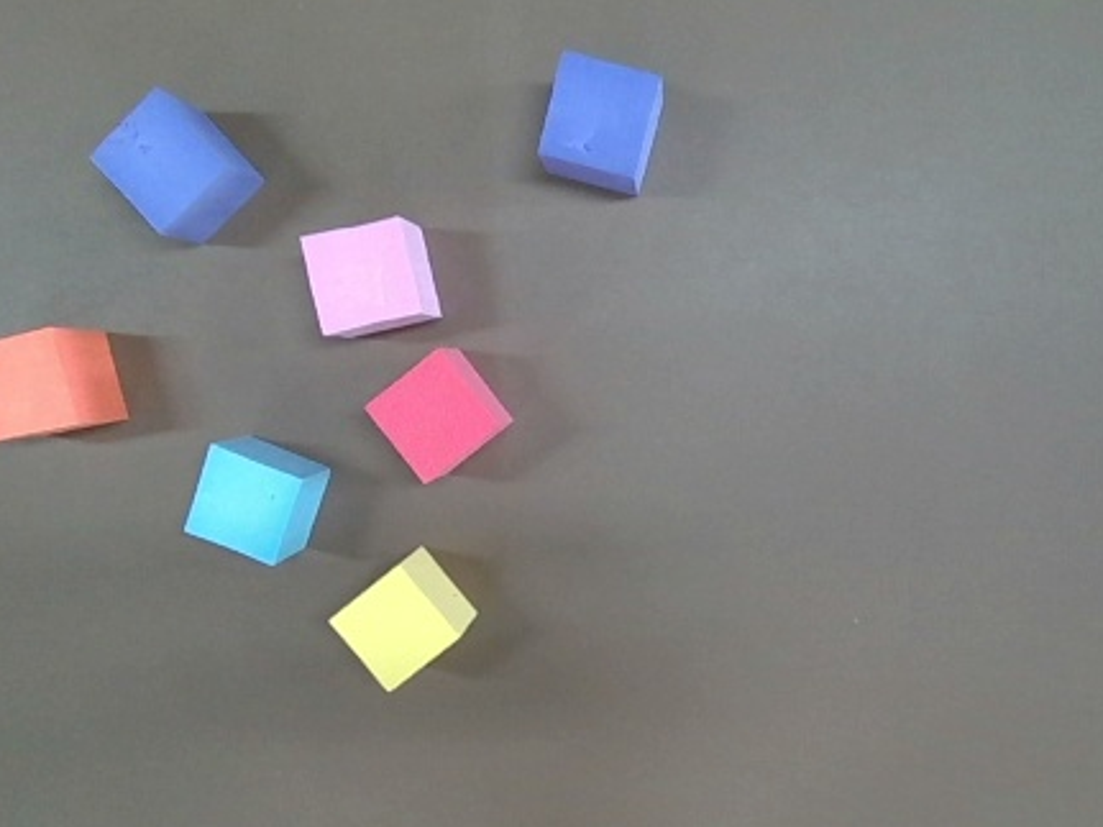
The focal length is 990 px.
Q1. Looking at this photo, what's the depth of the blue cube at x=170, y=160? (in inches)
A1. 22.9

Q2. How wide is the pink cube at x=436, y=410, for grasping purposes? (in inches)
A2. 2.6

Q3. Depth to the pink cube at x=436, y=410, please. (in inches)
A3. 23.7

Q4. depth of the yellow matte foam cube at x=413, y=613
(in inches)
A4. 24.4

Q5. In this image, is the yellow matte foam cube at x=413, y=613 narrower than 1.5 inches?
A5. No

